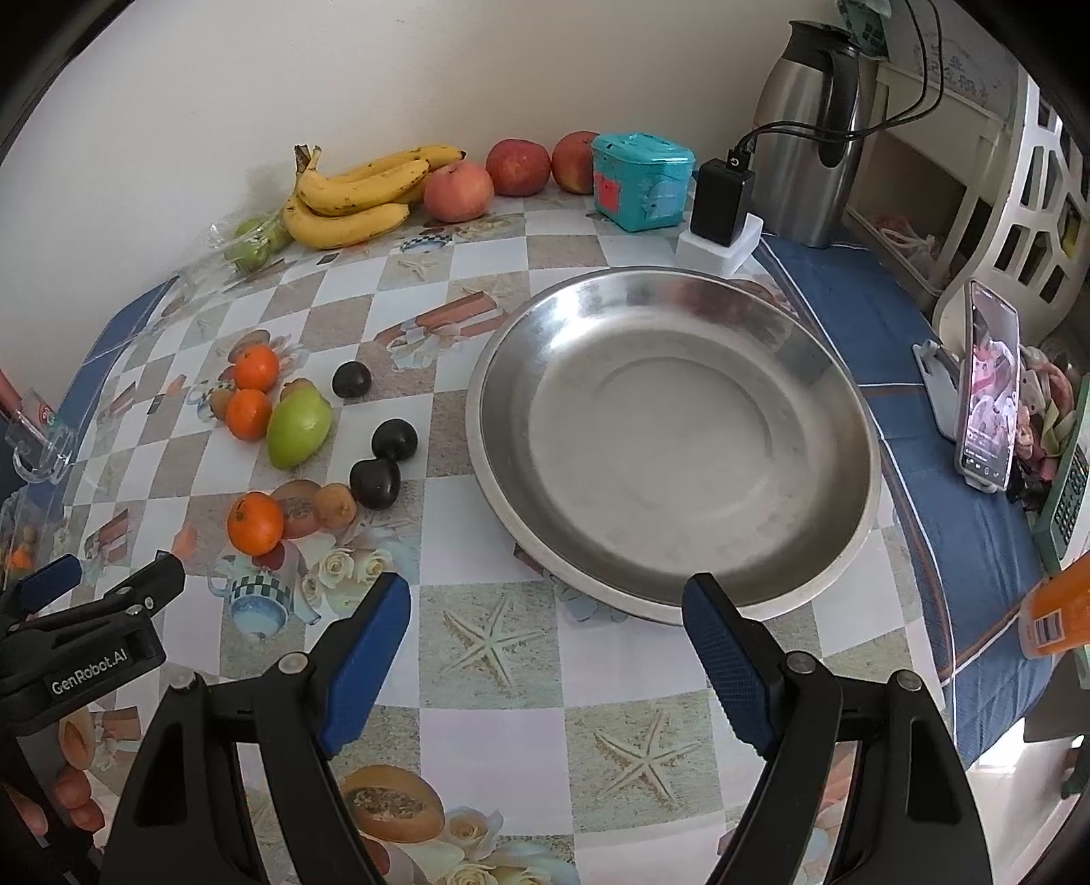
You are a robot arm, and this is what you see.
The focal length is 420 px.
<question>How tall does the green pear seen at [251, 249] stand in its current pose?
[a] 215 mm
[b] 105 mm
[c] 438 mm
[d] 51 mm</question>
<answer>d</answer>
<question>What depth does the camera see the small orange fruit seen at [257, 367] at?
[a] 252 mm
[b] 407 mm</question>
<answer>a</answer>
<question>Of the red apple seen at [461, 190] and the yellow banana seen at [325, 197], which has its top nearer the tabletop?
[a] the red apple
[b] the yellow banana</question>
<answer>a</answer>
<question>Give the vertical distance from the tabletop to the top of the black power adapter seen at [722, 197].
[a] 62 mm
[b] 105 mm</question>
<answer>b</answer>
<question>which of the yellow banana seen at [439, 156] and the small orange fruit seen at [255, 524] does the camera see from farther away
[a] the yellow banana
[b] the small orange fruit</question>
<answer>a</answer>
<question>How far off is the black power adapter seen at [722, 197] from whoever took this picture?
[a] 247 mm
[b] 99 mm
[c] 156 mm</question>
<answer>a</answer>
